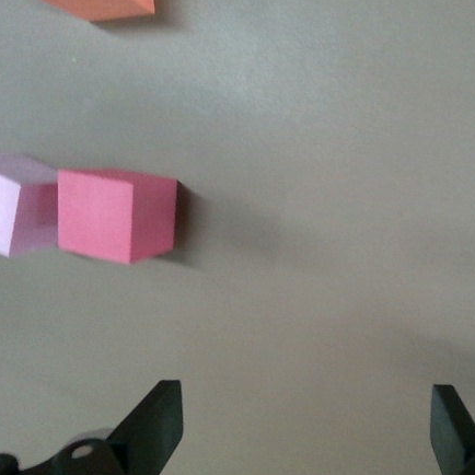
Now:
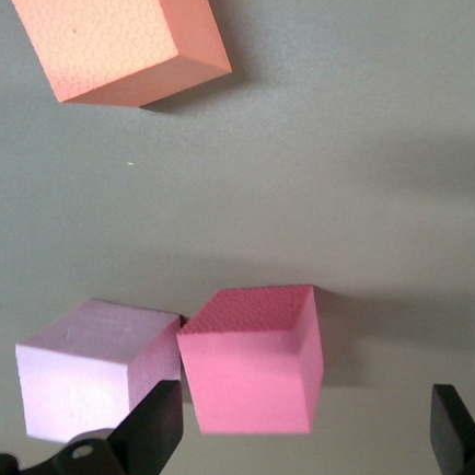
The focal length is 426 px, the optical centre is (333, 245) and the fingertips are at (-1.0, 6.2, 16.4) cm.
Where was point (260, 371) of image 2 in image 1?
[106, 209]
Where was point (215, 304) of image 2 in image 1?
[100, 170]
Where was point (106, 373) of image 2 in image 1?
[5, 188]
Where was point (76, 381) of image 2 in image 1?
out of view
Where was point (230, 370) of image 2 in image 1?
[87, 204]
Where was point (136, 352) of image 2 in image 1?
[32, 182]
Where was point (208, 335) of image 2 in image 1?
[78, 175]
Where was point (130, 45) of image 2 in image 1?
out of view
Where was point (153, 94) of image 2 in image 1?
[94, 11]
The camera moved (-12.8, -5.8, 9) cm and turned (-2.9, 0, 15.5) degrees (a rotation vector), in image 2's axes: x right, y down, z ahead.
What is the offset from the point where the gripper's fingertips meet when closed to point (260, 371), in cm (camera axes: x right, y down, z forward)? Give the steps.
Match in image 1: (106, 209)
Lens distortion: small
With the camera's turn undone = (106, 209) rotated by (2.9, 0, -15.5) degrees = (101, 250)
Disparity in x = 101 - 260 = -159 px
Pixels from centre = 101 - 333 = -232 px
Depth = (focal length · move right - pixels from centre · move ahead) / disparity = (426 · (-12.8) - (-232) · 9) / (-159) = (-5452.8 - (-2088)) / (-159) = -3364.8 / (-159) = 21.2 cm
Right of the camera = (x - centre x) · depth / focal length = (260 - 333) · 21.2 / 426 = -3.6 cm
Down from the camera = (y - centre y) · depth / focal length = (371 - 245) · 21.2 / 426 = 6.3 cm
Offset = (right, down, depth) - fingertips = (-3.6, 6.3, 21.2) - (-1.0, 6.2, 16.4) = (-2.6, 0.1, 4.8) cm
Between the fingers? no
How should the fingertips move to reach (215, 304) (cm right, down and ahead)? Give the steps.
Match in image 1: (100, 170)
Lens distortion: small
With the camera's turn undone = (100, 170) rotated by (2.9, 0, -15.5) degrees = (84, 214)
Disparity in x = 84 - 215 = -131 px
Pixels from centre = 84 - 333 = -249 px
Depth = (focal length · move right - pixels from centre · move ahead) / disparity = (426 · (-12.8) - (-249) · 9) / (-131) = (-5452.8 - (-2241)) / (-131) = -3211.8 / (-131) = 24.5 cm
Right of the camera = (x - centre x) · depth / focal length = (215 - 333) · 24.5 / 426 = -6.8 cm
Down from the camera = (y - centre y) · depth / focal length = (304 - 245) · 24.5 / 426 = 3.4 cm
Offset = (right, down, depth) - fingertips = (-6.8, 3.4, 24.5) - (-1.0, 6.2, 16.4) = (-5.8, -2.8, 8.1) cm
Between the fingers? no
